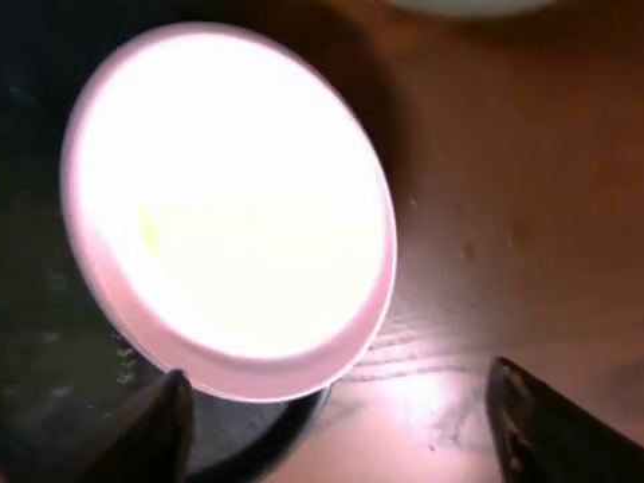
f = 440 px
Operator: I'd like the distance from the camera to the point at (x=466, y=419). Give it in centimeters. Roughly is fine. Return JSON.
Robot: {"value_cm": 25}
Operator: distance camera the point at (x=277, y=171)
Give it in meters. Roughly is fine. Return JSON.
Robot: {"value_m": 0.22}
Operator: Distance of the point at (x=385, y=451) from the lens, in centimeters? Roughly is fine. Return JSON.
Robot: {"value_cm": 27}
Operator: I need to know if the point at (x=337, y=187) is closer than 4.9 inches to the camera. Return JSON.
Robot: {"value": false}
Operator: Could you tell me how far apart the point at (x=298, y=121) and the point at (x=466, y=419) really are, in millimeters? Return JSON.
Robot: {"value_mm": 191}
